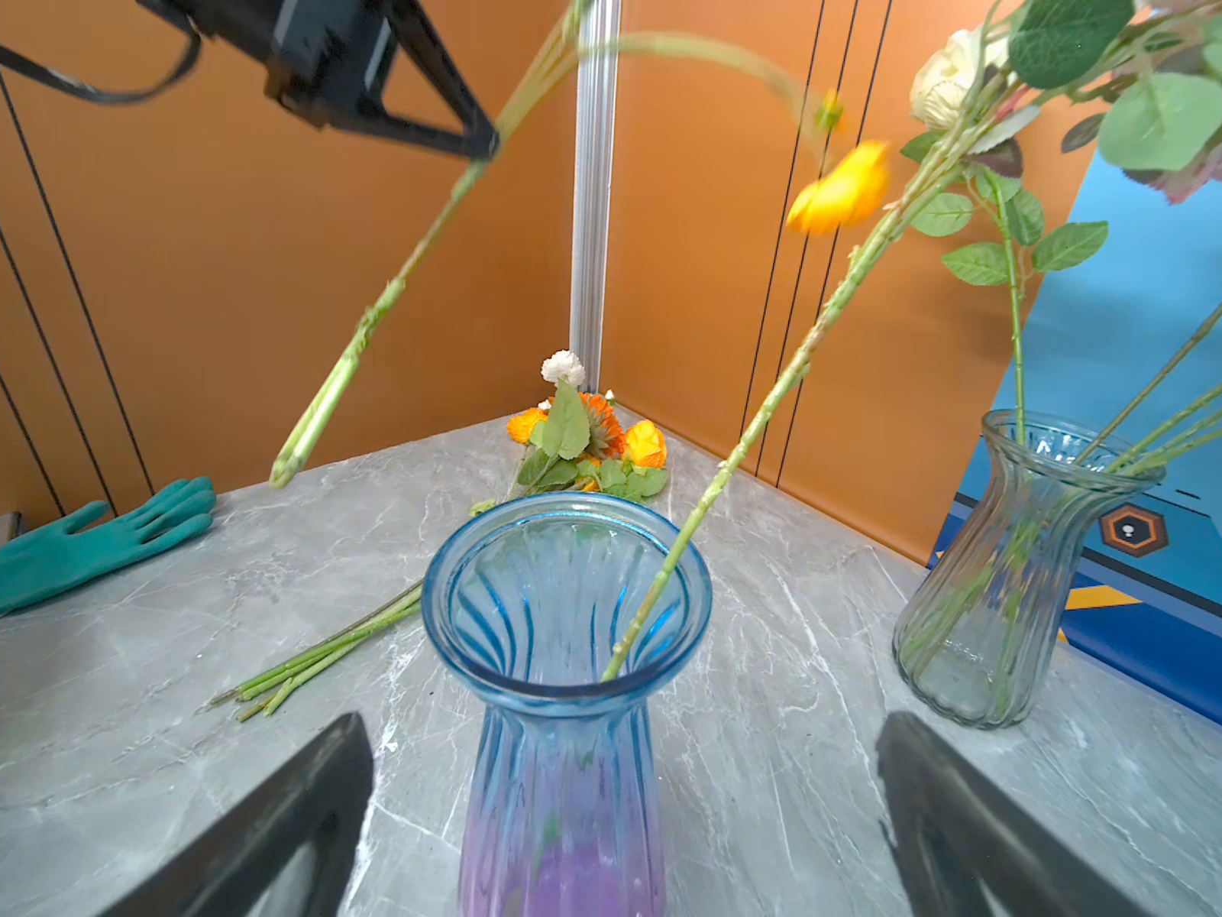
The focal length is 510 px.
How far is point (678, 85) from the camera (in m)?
0.692
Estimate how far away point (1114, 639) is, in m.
0.498
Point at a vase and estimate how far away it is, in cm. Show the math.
Pixel: (980, 619)
Edge pixels: (927, 703), (1084, 428)
Apparent span = √((1084 − 927)² + (703 − 428)²) = 317 px
Real span ≈ 23.0 cm
Distance = focal length × real span / apparent span = 510 × 23.0 / 317 = 37.0 cm
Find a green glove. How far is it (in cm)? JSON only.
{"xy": [58, 555], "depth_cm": 46.2}
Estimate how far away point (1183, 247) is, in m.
0.409
